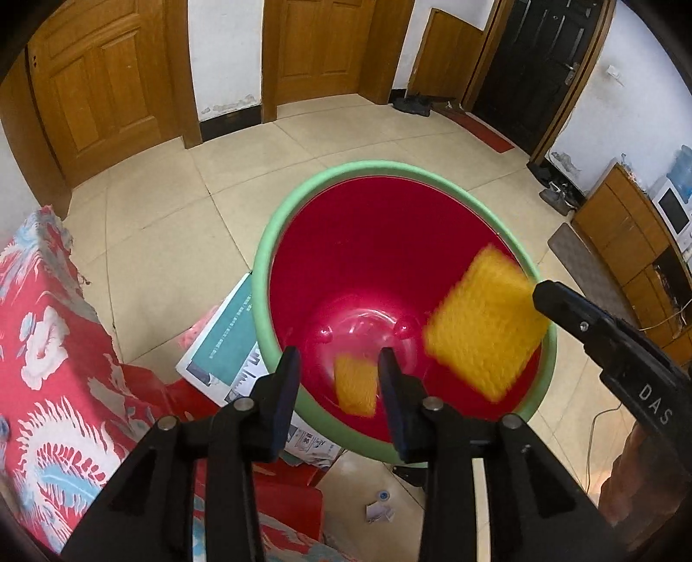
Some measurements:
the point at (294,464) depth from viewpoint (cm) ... 31
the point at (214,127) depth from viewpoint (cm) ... 108
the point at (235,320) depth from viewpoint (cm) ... 40
